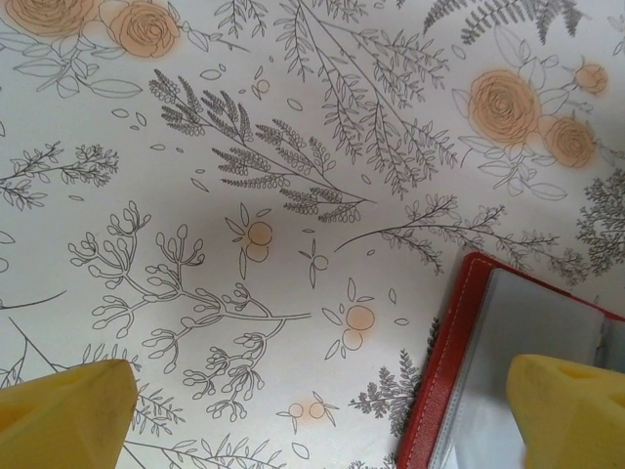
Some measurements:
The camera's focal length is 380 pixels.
What's the z-distance of the floral table at (244, 147) from the camera? Measure in mm.
170 mm.
Can you tell how far the spot at pixel (281, 280) is from the camera? Measure in mm.
166 mm.
I'd like the distance from the camera to the spot at pixel (208, 326). Measure in mm.
160 mm.
Estimate the distance from the camera to the spot at pixel (478, 111). Measure in mm.
190 mm.
Of the spot at pixel (546, 213) and the spot at pixel (202, 163), which sits deeper in the scene?
The spot at pixel (546, 213).
depth from camera for the spot at pixel (461, 347)
Measure in mm.
170 mm.
Based on this photo, what's the distance between the spot at pixel (208, 326) and the floral table at (244, 147)? Measure in mm.
80 mm.
